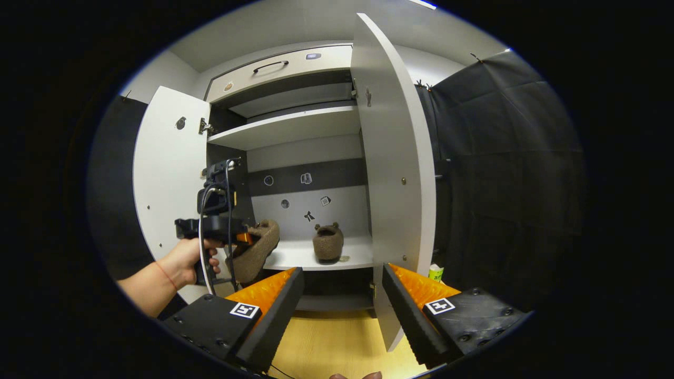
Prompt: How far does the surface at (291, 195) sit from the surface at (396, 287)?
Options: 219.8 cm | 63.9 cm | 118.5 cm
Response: 63.9 cm

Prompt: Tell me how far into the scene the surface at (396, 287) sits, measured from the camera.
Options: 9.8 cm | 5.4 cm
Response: 9.8 cm

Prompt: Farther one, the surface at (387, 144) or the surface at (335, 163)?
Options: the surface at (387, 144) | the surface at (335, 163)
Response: the surface at (335, 163)

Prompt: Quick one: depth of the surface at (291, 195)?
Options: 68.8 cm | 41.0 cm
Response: 68.8 cm

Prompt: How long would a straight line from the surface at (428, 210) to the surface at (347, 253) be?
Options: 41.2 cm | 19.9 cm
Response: 41.2 cm

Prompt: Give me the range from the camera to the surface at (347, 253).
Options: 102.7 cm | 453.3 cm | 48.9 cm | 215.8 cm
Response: 48.9 cm

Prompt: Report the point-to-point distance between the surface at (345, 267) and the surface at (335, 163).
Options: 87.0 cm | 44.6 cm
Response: 44.6 cm

